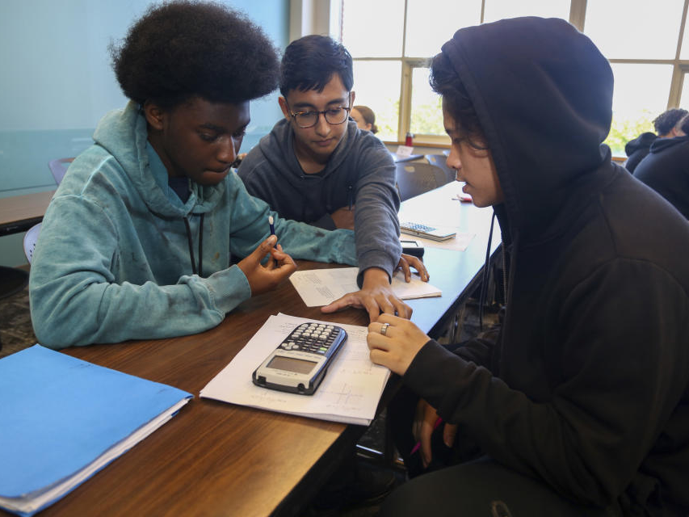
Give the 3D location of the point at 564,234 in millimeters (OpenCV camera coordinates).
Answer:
(353, -38, 783)

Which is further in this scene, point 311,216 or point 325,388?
point 311,216

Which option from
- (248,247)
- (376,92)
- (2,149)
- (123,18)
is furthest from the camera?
(376,92)

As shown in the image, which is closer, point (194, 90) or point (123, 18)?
point (194, 90)

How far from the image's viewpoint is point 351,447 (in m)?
0.72

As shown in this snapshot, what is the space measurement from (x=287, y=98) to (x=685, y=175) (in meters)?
3.01

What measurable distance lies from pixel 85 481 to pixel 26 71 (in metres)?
4.00

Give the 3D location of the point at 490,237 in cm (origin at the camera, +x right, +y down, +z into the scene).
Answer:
(40, -6, 132)

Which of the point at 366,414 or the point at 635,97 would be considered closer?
the point at 366,414

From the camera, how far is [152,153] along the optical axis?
1.09 meters

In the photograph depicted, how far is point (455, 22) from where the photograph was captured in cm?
640

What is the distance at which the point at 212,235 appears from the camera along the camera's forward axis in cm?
129

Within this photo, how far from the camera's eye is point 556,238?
31.4 inches

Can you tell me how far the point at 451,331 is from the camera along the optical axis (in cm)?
219

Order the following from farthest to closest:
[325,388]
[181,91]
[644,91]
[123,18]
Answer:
[644,91] > [123,18] > [181,91] > [325,388]

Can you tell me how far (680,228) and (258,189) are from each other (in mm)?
1336

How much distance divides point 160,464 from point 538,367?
613mm

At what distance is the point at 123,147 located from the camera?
1045 millimetres

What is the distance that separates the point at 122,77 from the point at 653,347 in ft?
3.64

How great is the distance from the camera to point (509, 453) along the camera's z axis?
74 centimetres

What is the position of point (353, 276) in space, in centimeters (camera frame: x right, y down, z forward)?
(2, 5, 133)

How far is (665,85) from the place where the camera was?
5.63 m

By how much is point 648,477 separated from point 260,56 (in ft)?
3.54
